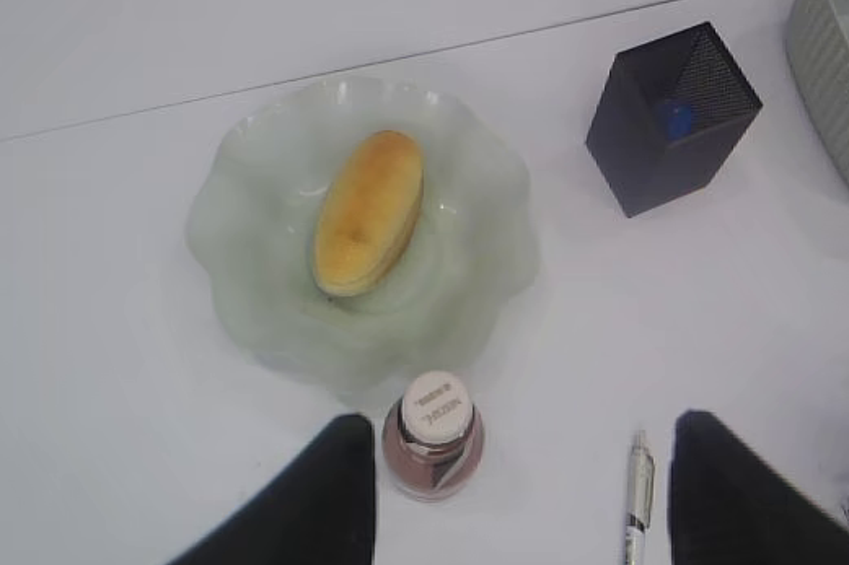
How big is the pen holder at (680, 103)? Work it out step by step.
True size: about 12.2 cm
Edges: (593, 158), (742, 73)
Size in the image = sqrt((742 - 593)^2 + (158 - 73)^2) = 172 px
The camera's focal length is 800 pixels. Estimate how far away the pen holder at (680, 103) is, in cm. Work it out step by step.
Depth = focal length * true size / size in the image = 800 * 12.2 / 172 = 56.7 cm
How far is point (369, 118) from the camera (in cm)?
55.1
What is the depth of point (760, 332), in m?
0.565
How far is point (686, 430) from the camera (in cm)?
11.3
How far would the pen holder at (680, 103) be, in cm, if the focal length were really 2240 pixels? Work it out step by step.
Depth = focal length * true size / size in the image = 2240 * 12.2 / 172 = 158.9 cm
